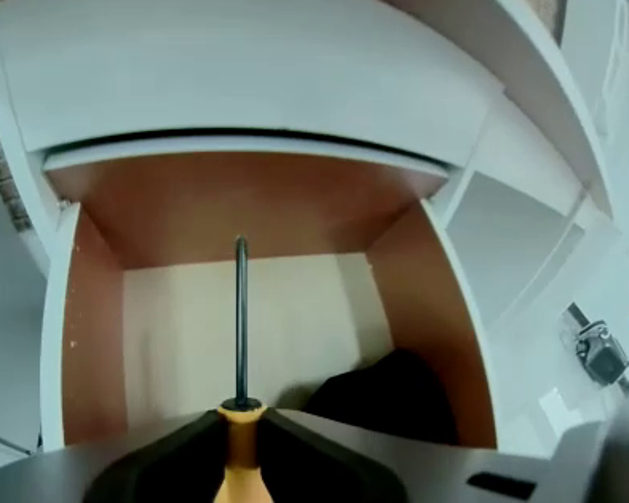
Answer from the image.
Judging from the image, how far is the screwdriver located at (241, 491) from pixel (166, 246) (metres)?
0.181 m
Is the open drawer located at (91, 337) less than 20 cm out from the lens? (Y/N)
Y
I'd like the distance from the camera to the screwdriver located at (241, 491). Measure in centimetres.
7.2 cm
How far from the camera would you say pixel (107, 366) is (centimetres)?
11.0 cm
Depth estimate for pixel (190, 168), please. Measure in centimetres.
12.4 cm
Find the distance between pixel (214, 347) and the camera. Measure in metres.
0.180 m
